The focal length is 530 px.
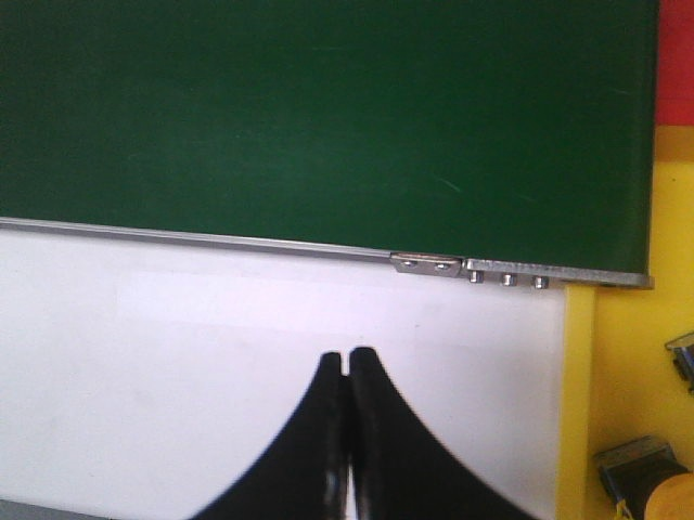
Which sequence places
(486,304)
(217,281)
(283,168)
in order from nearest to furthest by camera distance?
1. (283,168)
2. (486,304)
3. (217,281)

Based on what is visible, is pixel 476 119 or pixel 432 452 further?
pixel 476 119

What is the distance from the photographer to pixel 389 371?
30.7 cm

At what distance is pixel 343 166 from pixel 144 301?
0.538ft

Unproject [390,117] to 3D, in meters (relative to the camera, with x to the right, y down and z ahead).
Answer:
(0.023, -0.062, 0.253)

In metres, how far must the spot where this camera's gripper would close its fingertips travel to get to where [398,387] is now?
0.197

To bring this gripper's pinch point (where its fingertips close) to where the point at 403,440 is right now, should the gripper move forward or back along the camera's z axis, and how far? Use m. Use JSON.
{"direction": "back", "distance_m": 0.039}

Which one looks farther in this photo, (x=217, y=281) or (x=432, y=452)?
(x=217, y=281)

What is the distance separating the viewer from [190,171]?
0.264m

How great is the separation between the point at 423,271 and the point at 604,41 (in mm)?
136

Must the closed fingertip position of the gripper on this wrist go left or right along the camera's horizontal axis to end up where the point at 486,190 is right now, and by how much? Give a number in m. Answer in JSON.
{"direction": "right", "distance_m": 0.062}

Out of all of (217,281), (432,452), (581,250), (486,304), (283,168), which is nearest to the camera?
(432,452)

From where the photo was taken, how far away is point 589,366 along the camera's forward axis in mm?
265

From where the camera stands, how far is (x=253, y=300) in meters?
0.324

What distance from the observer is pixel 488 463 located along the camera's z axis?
0.293m

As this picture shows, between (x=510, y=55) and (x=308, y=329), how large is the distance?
0.598ft

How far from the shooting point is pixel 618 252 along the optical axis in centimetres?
23.2

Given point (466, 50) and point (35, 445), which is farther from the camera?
point (35, 445)

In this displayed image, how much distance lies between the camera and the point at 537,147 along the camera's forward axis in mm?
242

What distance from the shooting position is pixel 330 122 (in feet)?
0.844

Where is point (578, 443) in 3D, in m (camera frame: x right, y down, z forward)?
(0.114, 0.095, 0.261)

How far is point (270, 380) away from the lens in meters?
0.316

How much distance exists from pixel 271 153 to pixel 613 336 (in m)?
0.205

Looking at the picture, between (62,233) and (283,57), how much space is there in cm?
19.3

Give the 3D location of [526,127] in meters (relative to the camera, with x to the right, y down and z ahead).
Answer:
(0.083, -0.055, 0.244)

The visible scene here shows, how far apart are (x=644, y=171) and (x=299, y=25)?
0.174 meters

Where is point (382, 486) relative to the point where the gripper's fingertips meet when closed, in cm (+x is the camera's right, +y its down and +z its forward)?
(0.2, -0.2, -5.0)
